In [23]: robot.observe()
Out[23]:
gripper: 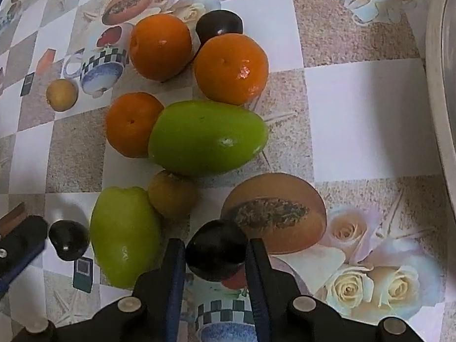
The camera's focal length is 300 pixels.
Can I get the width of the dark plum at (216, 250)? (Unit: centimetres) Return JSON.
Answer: {"answer_cm": 2.7}
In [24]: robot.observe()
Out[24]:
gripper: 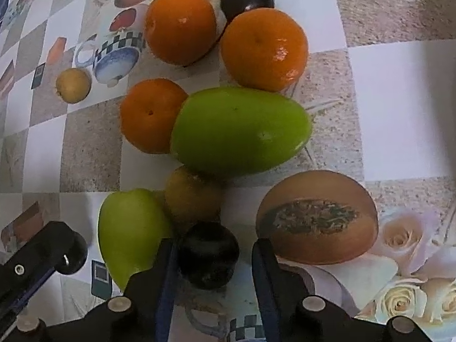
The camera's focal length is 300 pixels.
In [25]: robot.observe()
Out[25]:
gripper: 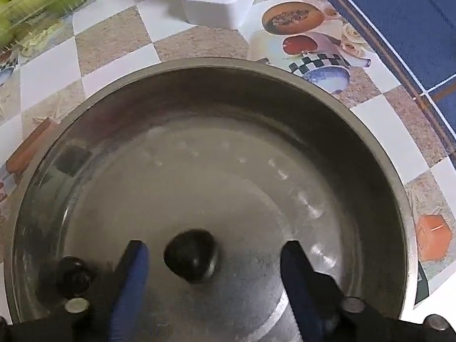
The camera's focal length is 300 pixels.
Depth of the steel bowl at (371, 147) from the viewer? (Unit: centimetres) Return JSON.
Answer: {"answer_cm": 14.1}
